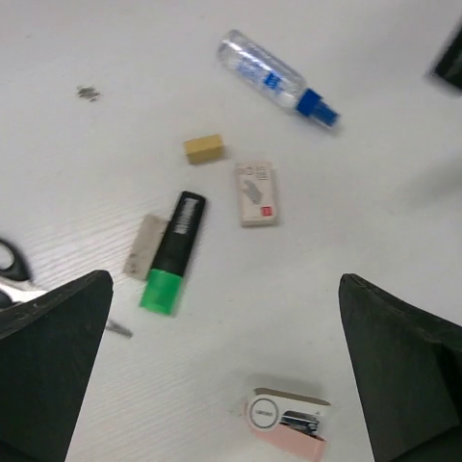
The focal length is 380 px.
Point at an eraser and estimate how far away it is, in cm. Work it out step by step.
Pixel: (204, 147)
Edges: (185, 154), (223, 146)
Span in the image = sqrt((223 - 185)**2 + (154 - 146)**2) = 39 px
True span ~ 3.4 cm
Distance = focal length * true span / span in the image = 380 * 3.4 / 39 = 33.1 cm
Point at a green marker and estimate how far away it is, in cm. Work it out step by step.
Pixel: (173, 255)
Edges: (155, 312), (191, 192)
Span in the image = sqrt((191 - 155)**2 + (312 - 192)**2) = 125 px
True span ~ 10.4 cm
Distance = focal length * true span / span in the image = 380 * 10.4 / 125 = 31.6 cm
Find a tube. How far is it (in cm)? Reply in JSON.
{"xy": [274, 79], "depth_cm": 33.6}
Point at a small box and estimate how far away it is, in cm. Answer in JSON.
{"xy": [256, 193], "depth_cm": 32.2}
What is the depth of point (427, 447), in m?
0.080
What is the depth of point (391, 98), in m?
0.370
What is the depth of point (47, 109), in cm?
34.4
